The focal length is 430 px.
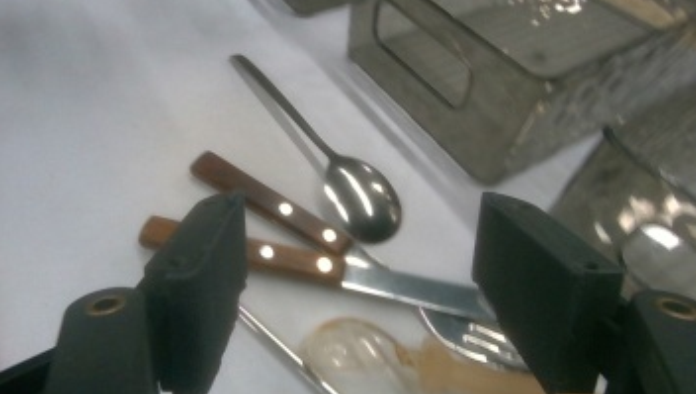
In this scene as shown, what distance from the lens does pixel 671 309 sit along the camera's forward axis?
0.068m

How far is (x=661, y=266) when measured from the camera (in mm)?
173

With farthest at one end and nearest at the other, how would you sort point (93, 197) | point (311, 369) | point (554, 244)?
point (93, 197)
point (311, 369)
point (554, 244)

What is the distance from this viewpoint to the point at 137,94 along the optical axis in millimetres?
274

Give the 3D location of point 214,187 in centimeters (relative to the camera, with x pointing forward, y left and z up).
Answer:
(22.9, 7.2, 0.5)

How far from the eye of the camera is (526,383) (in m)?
0.174

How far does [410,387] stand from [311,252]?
7.1cm

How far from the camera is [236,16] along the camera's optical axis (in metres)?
0.338

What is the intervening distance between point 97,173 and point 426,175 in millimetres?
186

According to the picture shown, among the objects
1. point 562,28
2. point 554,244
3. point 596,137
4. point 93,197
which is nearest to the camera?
point 554,244

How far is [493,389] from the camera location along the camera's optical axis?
6.69 inches

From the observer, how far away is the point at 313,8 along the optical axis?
13.58 inches

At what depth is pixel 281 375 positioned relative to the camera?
0.178 m

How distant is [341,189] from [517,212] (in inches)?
5.63

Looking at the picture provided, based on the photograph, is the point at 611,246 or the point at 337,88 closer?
the point at 611,246

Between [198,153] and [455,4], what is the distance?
24.0 centimetres

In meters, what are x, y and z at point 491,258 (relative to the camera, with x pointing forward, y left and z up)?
(0.097, -0.031, -0.013)

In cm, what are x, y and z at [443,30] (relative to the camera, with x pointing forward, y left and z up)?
(22.1, -4.9, 8.5)

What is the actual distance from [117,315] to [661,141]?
0.266m

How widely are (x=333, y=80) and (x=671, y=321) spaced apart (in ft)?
0.859

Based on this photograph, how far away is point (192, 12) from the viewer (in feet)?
1.105

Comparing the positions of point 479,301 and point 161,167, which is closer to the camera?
point 479,301

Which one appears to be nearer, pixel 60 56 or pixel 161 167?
pixel 161 167
